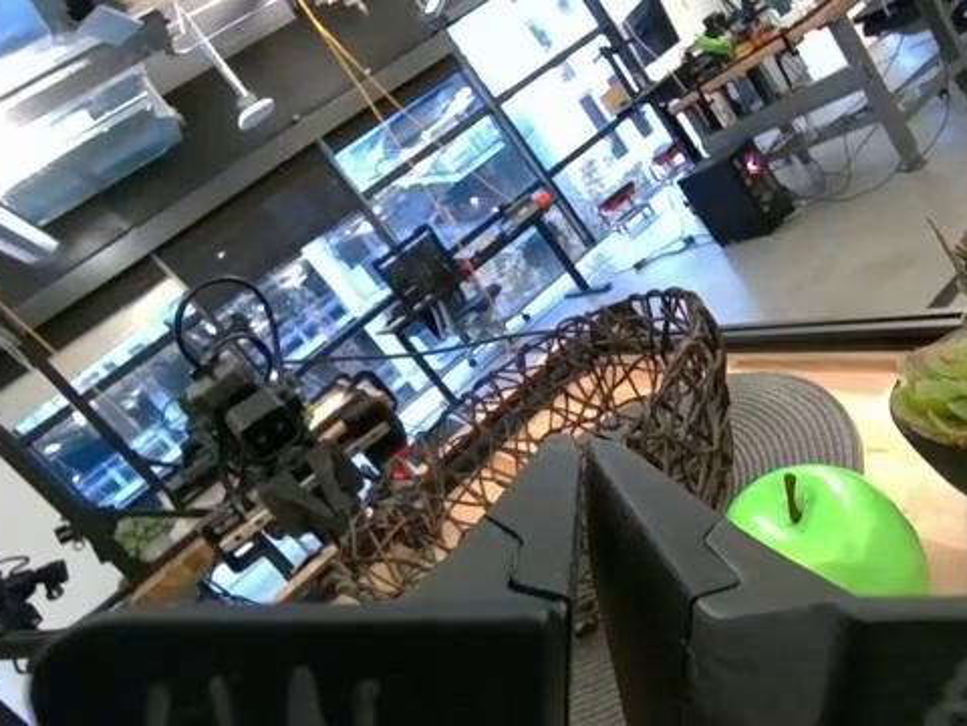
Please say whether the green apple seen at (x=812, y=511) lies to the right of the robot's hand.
yes
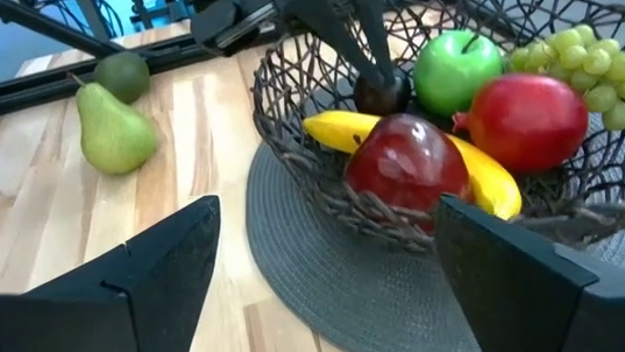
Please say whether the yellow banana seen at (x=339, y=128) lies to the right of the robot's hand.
yes
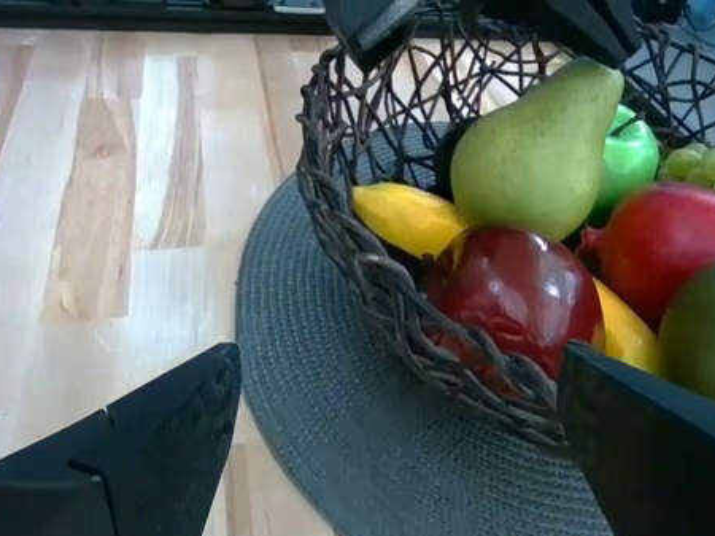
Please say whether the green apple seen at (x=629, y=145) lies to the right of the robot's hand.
yes
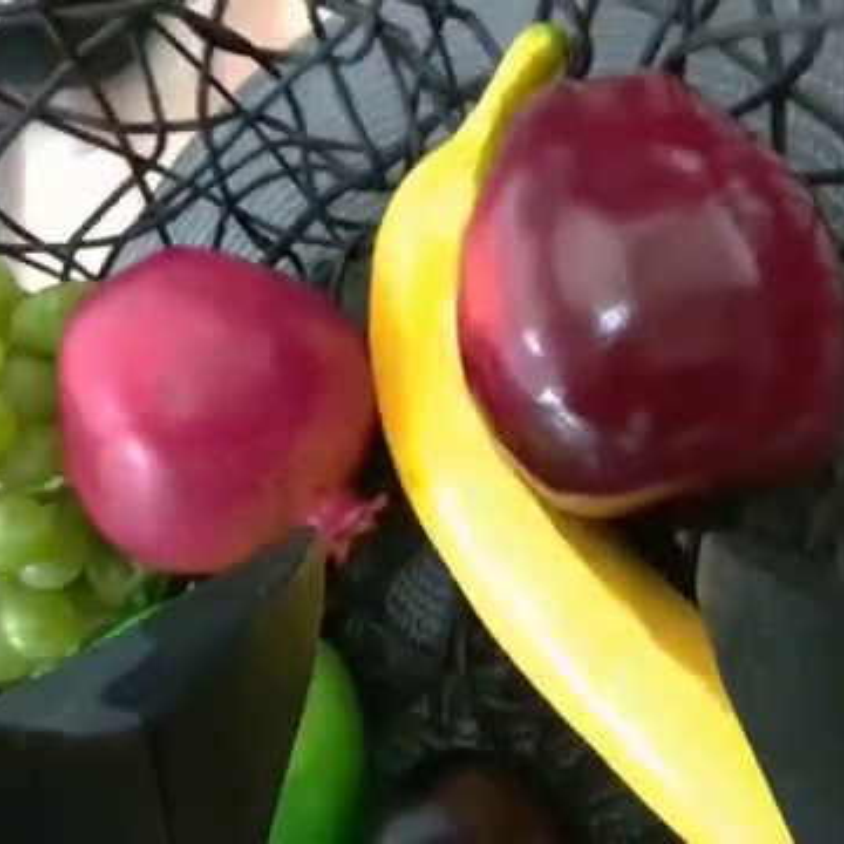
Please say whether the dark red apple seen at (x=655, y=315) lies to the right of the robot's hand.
yes
